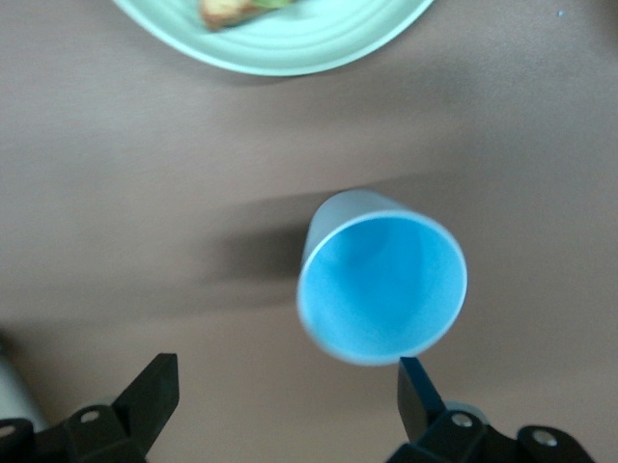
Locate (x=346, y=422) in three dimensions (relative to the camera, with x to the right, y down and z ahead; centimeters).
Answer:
(2.8, 15.3, 30.5)

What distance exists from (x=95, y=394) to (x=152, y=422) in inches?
7.67

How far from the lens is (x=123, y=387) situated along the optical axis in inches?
10.98

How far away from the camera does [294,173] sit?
0.758 feet

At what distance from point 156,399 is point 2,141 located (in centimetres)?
18.6

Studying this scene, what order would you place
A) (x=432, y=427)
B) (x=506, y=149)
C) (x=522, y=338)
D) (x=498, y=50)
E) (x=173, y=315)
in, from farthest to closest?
1. (x=522, y=338)
2. (x=173, y=315)
3. (x=506, y=149)
4. (x=498, y=50)
5. (x=432, y=427)

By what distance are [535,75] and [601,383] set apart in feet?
0.843

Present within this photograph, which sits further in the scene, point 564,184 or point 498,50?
point 564,184

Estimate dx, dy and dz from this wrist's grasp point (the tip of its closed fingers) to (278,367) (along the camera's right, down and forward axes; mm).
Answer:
(-15, 37, 117)

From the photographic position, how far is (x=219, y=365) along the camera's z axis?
0.908ft

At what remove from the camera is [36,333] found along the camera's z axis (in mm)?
258

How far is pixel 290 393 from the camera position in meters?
0.290

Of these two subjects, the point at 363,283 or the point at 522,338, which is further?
the point at 522,338

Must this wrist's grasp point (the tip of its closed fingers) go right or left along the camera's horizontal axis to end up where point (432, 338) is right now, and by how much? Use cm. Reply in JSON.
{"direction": "right", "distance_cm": 6.8}

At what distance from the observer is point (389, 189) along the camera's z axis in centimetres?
23.8

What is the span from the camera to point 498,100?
0.732ft

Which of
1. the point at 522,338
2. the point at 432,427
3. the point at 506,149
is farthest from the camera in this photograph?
the point at 522,338

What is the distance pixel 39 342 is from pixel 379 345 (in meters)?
0.237

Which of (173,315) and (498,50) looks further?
(173,315)

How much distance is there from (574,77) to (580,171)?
0.059 metres

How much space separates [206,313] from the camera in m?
0.261

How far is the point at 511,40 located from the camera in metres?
0.212

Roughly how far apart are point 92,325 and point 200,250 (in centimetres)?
9.7

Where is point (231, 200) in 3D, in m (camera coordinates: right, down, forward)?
(-0.051, -0.022, 0.234)

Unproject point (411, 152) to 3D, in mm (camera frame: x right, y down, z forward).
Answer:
(62, -51, 231)

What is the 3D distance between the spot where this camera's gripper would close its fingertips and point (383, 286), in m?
0.088

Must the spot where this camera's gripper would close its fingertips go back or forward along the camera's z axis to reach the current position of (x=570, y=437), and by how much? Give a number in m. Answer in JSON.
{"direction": "back", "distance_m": 0.068}
